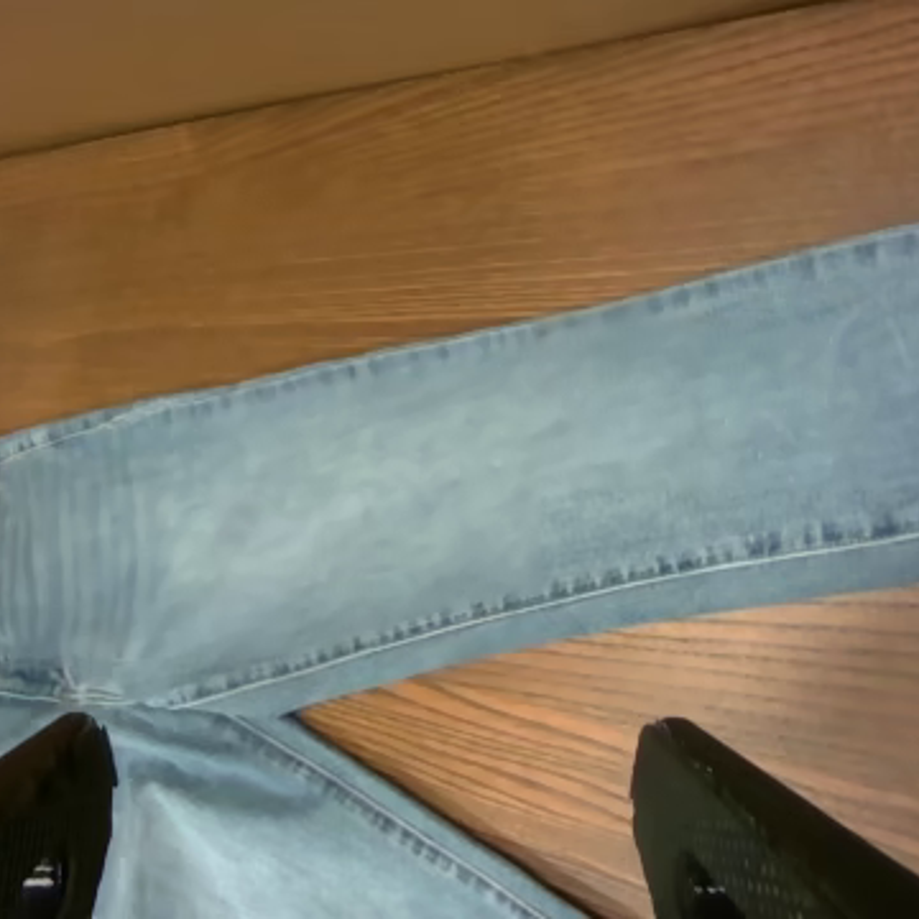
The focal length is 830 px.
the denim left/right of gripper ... right
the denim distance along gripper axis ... 28.2 centimeters
